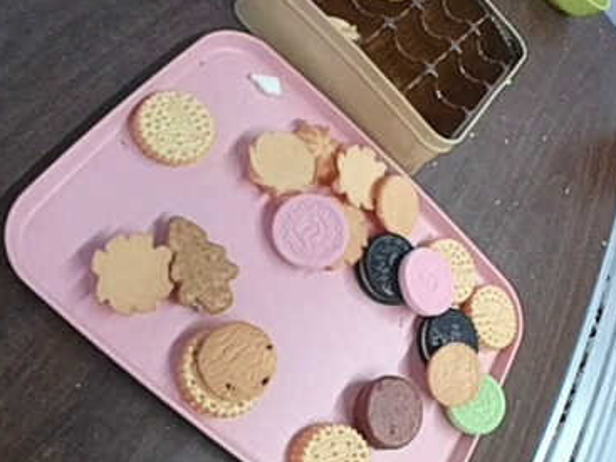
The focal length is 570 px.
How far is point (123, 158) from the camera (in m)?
0.303
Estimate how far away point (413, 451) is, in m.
0.343
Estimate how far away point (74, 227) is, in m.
0.282
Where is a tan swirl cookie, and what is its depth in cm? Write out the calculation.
Location: (133, 269)
Edges: (132, 236), (132, 311)
Size in pixels = 311 - 236 = 75 px
Actual size ~ 3.9 cm
Depth = focal length * actual size / size in pixels = 570 * 3.9 / 75 = 29.6 cm
